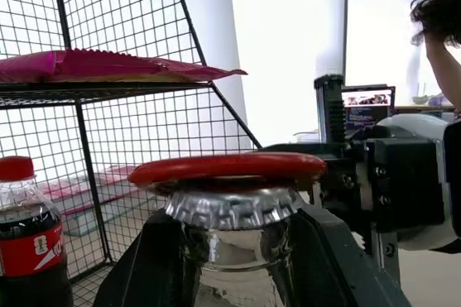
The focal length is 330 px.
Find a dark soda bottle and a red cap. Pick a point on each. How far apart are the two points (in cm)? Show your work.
Dark soda bottle: pixel (21, 234), depth ≈ 26.9 cm
Red cap: pixel (11, 168), depth ≈ 25.4 cm
Difference across the image ≈ 5.4 cm
Depth difference = 26.9 - 25.4 = 1.5 cm
Distance = sqrt(difference across the image^2 + depth difference^2) = sqrt(5.4^2 + 1.5^2) = 5.6 cm
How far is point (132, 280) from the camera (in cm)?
6.7
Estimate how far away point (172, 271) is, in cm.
7.2
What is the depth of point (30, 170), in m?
0.267
